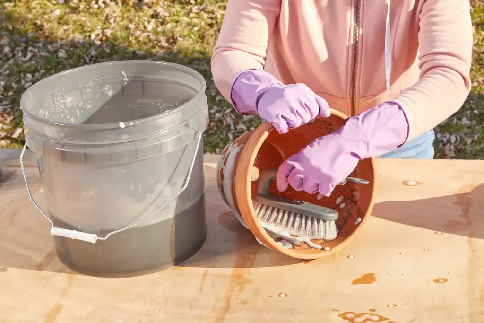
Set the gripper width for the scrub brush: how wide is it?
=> The real width of the scrub brush is roughly 7.1 cm.
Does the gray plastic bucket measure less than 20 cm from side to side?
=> no
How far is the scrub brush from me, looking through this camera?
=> In this image, the depth of the scrub brush is roughly 130.5 cm.
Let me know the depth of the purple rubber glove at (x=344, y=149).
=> Seen from the camera, the purple rubber glove at (x=344, y=149) lies at a depth of 119.6 cm.
